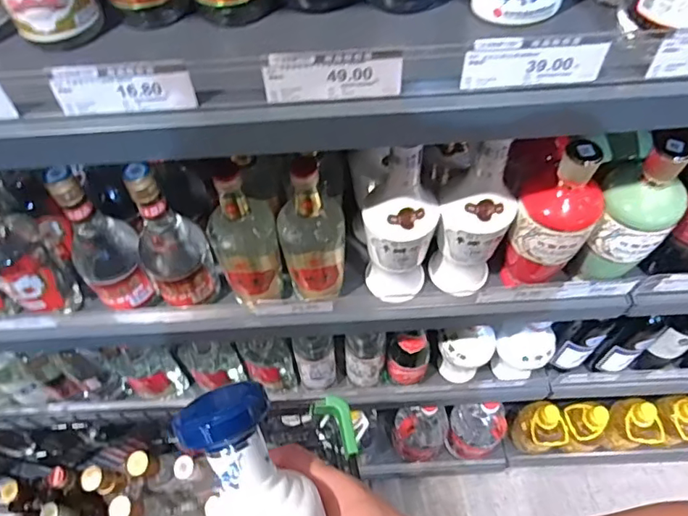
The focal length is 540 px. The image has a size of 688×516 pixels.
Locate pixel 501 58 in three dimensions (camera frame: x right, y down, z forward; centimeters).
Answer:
(11.3, -14.3, 39.3)

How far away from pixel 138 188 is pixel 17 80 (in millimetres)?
167

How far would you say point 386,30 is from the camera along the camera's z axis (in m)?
0.484

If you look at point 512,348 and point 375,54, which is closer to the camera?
point 375,54

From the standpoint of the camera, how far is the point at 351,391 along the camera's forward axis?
0.983m

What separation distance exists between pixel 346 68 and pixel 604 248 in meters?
0.394

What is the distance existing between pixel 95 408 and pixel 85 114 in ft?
2.391

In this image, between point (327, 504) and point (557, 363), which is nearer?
point (327, 504)

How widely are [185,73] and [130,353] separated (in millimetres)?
613

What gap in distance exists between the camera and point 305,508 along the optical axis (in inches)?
11.31

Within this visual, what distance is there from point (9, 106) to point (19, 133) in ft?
0.100

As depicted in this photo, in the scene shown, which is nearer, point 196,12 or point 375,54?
point 375,54

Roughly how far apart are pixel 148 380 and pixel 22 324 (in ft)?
0.971

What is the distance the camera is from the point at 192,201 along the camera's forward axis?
0.691 meters

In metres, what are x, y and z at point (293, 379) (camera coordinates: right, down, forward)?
(-0.095, 0.227, 1.000)

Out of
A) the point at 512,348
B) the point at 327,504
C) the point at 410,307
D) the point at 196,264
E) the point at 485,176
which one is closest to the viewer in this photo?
the point at 327,504

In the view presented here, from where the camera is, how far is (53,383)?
884mm

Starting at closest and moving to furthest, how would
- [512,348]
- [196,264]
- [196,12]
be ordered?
[196,12]
[196,264]
[512,348]

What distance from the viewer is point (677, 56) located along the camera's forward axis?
397 millimetres

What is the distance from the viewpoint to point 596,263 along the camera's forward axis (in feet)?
2.168

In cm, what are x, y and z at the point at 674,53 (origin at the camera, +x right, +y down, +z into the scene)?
(23.6, -14.6, 39.5)

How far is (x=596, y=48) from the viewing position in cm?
38.9

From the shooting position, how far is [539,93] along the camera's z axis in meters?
0.418
